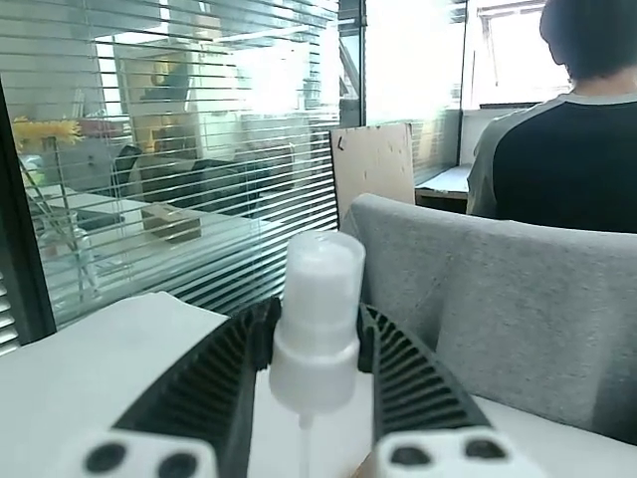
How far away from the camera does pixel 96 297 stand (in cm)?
85.4

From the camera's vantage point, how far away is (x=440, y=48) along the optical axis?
6.592 ft

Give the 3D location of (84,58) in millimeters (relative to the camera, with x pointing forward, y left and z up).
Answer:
(778, 420, 313)

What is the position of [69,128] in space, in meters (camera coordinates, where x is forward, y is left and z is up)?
(0.778, 0.445, 0.190)

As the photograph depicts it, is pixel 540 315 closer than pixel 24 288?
Yes

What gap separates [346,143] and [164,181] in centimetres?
61.8

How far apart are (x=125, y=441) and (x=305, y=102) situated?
1.31 meters

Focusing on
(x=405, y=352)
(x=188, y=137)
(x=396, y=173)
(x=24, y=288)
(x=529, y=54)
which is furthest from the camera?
(x=529, y=54)

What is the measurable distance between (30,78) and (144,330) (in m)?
0.44

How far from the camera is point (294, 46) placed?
1.23 meters

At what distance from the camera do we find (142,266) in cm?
93.0

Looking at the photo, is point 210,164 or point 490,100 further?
point 490,100

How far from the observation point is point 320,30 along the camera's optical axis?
1.32 meters

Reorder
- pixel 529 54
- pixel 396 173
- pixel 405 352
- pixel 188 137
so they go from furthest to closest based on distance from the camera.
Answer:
pixel 529 54 > pixel 396 173 > pixel 188 137 > pixel 405 352

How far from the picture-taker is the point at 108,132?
835mm

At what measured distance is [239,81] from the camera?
107.8cm

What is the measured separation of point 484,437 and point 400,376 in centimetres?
2.3

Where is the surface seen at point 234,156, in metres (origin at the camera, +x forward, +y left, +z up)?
(1.103, 0.227, 0.202)

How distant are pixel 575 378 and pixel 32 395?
62.1 cm

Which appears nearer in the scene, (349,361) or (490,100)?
(349,361)

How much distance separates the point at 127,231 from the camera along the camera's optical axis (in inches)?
35.21

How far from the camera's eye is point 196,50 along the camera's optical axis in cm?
96.8

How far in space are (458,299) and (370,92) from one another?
124.5cm
